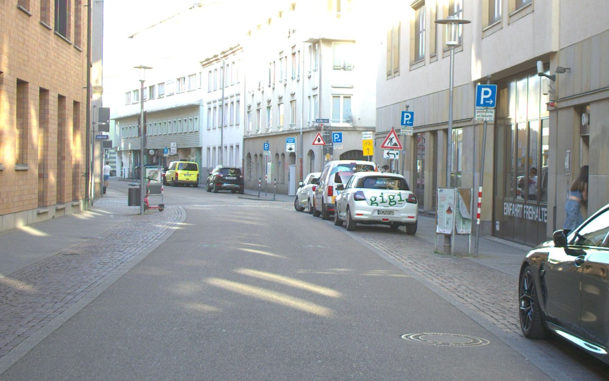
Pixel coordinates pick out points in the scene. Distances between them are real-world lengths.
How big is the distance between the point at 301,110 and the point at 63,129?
33.6m

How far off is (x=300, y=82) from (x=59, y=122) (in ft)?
112

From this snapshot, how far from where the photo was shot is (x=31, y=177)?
91.1 ft

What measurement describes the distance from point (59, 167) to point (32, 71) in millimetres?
4722

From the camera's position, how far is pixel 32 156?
2875cm

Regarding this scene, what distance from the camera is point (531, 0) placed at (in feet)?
86.0

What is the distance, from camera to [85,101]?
124 ft

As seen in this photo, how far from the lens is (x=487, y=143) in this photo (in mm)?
31267

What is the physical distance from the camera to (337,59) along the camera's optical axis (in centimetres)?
5798

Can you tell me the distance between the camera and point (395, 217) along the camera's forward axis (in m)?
28.4

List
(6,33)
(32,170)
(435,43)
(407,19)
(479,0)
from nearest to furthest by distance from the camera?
1. (6,33)
2. (32,170)
3. (479,0)
4. (435,43)
5. (407,19)

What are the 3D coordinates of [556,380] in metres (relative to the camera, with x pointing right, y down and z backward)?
(1.83, 1.37, -8.42)

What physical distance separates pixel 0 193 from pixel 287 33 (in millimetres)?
45199

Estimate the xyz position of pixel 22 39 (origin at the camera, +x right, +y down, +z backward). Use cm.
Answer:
(-644, -342, -2653)

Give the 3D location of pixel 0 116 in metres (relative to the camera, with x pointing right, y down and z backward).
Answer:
(-6.69, -1.62, -25.56)

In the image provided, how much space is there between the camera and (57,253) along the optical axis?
19824mm

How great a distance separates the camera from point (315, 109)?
2403 inches

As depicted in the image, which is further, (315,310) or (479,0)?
(479,0)

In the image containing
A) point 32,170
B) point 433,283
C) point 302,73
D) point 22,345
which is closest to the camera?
point 22,345

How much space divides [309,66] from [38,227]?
3766 cm

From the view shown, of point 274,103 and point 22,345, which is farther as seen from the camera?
point 274,103

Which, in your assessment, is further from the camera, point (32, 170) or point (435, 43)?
point (435, 43)

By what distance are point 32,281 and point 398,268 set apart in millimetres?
5275
